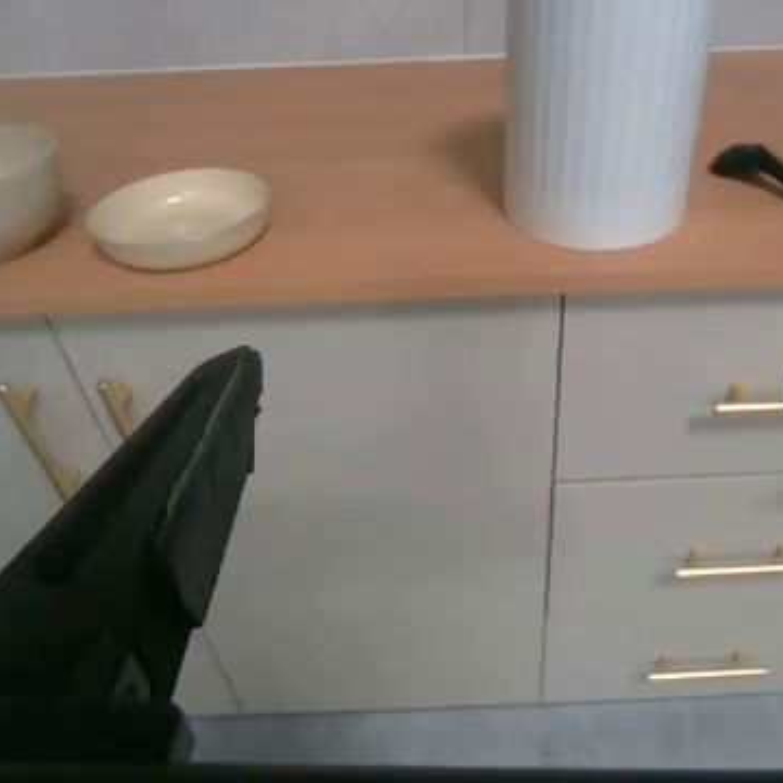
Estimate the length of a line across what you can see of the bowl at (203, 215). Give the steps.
Physical size ≈ 12.8 cm
Edge pixels: (94, 237), (269, 202)
Size in the image = √((269 - 94)² + (237 - 202)²) = 178 px
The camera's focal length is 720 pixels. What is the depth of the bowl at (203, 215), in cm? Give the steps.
Distance from the camera = focal length · physical size / size in the image = 720 · 12.8 / 178 = 51.8 cm
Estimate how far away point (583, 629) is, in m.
0.862
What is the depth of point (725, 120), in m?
0.724
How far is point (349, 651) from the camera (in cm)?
89.6
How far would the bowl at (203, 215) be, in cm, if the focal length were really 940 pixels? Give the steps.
Distance from the camera = focal length · physical size / size in the image = 940 · 12.8 / 178 = 67.6 cm
